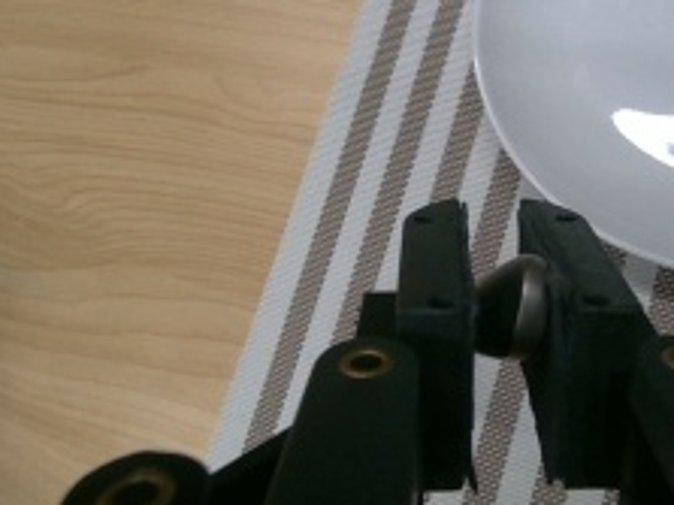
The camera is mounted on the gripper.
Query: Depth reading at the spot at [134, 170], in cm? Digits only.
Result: 33.2
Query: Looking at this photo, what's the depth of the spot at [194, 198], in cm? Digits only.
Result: 31.3
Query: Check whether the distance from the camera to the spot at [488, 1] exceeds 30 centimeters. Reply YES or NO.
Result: NO
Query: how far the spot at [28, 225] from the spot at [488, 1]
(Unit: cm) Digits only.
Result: 25.1
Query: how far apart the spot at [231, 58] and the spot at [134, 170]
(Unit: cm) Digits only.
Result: 7.1
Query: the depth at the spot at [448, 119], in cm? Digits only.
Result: 26.4
